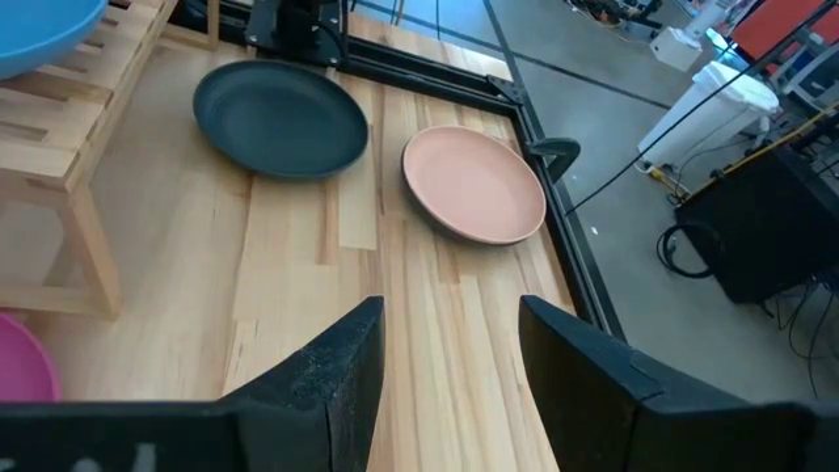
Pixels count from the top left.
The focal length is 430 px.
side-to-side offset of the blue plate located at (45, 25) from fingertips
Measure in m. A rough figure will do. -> 0.22 m to the left.
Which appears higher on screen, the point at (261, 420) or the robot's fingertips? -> The robot's fingertips.
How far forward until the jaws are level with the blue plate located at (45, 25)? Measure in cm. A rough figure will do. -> 17 cm.
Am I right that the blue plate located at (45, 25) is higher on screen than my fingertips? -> Yes.
